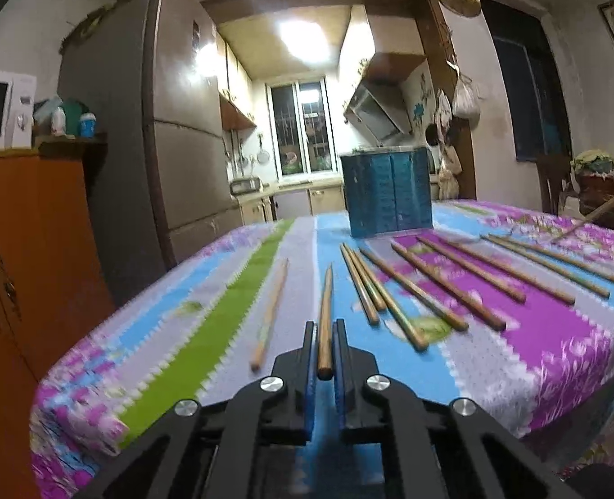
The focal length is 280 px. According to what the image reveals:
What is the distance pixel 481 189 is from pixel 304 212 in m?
2.01

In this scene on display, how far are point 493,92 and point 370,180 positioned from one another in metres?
1.49

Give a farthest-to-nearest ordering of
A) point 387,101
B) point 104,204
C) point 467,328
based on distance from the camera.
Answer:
point 387,101
point 104,204
point 467,328

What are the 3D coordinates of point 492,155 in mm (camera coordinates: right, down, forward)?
(1035, -555, 1246)

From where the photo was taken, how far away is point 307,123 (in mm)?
3334

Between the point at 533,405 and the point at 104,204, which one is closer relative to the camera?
the point at 533,405

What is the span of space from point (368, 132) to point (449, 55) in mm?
1877

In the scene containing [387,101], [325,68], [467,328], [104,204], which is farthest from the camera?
[325,68]

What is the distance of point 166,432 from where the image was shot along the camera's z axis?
53 mm

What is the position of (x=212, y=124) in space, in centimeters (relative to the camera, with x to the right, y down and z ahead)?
(-42.1, -55.0, 108.5)

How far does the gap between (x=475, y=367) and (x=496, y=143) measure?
64.60 inches

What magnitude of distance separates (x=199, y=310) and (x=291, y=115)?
11.582 ft

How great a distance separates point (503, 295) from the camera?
6.89 inches

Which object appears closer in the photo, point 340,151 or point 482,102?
point 482,102

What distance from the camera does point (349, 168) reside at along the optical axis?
1.321ft

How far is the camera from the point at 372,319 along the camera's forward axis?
0.589 ft

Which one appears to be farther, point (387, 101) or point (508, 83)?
point (387, 101)

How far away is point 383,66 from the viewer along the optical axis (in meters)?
1.64

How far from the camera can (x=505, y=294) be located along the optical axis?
17.4cm

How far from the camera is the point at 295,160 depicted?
3453 millimetres

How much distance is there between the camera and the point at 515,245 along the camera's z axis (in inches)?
11.00

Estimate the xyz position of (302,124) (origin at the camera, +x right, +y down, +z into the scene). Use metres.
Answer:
(-0.073, -1.614, 3.322)

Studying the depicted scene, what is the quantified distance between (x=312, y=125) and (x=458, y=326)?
3.60 meters
